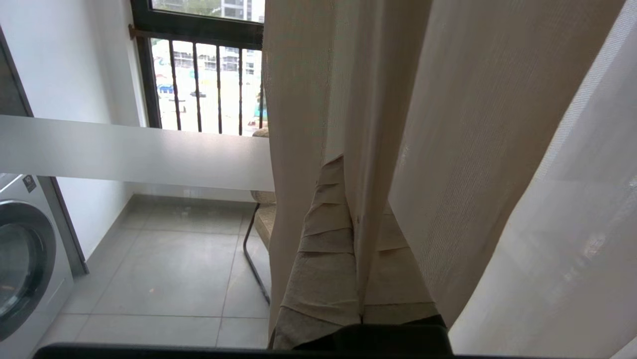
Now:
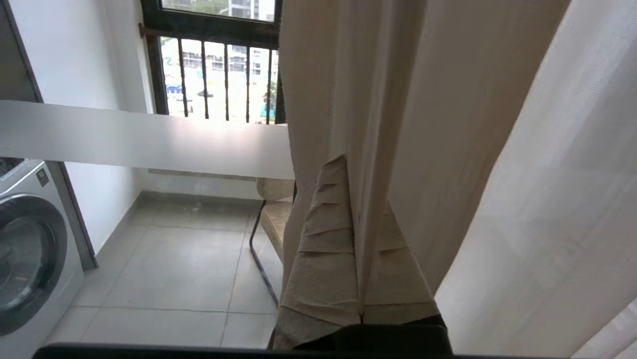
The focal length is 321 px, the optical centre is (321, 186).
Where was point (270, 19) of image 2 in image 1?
[262, 20]
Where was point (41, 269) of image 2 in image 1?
[28, 277]
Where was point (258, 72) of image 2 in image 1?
[251, 71]
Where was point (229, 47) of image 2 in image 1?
[221, 47]
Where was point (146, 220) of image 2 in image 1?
[138, 224]
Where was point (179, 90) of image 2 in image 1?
[171, 91]
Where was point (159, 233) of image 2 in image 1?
[151, 237]
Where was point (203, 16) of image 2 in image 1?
[194, 17]
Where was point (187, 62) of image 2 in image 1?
[179, 61]
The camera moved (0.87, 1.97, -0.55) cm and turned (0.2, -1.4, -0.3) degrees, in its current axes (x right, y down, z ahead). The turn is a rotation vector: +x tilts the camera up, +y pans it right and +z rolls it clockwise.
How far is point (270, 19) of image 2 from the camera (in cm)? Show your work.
Match in image 1: (262, 20)
Lens distortion: small
With the camera's turn undone = (262, 20) rotated by (-0.2, 1.4, 0.3) degrees = (271, 22)
Disparity in y = 22 - 19 = 3 px, too small to triangulate
Depth ≈ 174.3 cm
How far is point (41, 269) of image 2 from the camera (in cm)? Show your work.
Match in image 1: (28, 277)
Lens distortion: small
With the camera's turn undone = (28, 277) rotated by (-0.2, 1.4, 0.3) degrees = (41, 275)
Disparity in y = 275 - 269 = 6 px, too small to triangulate
Depth ≈ 122.1 cm
